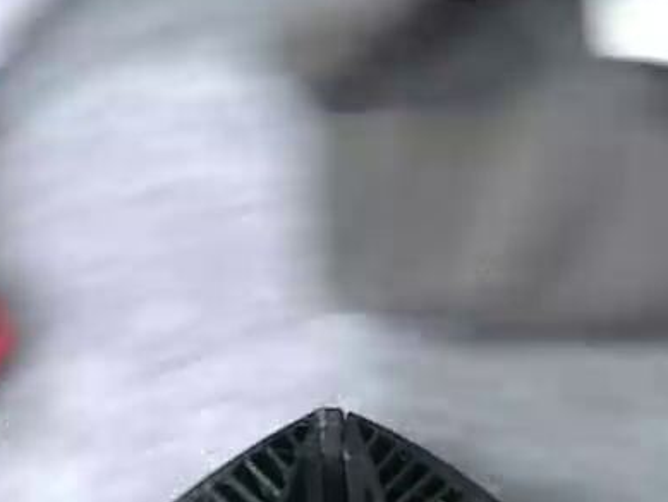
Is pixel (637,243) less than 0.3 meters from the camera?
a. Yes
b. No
a. Yes
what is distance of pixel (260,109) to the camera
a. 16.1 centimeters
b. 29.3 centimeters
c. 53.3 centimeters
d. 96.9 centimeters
a. 16.1 centimeters
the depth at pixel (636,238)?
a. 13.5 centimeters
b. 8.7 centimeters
a. 13.5 centimeters
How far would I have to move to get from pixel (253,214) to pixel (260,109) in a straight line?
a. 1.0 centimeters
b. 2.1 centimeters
b. 2.1 centimeters
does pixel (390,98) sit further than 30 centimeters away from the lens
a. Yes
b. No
b. No
